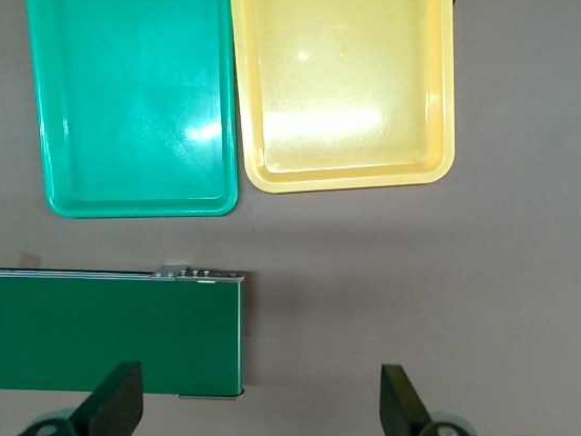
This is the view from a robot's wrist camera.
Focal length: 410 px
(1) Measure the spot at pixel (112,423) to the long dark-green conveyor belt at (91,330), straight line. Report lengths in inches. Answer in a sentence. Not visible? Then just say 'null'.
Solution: The straight-line distance between the spot at pixel (112,423) and the long dark-green conveyor belt at (91,330) is 17.0 in.
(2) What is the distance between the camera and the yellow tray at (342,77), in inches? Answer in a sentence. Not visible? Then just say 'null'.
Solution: The distance from the camera to the yellow tray at (342,77) is 20.8 in.
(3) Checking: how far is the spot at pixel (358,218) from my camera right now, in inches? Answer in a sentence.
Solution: The spot at pixel (358,218) lies at roughly 21.5 in from the camera.
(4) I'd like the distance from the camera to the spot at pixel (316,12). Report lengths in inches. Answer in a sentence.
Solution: The spot at pixel (316,12) lies at roughly 20.4 in from the camera.
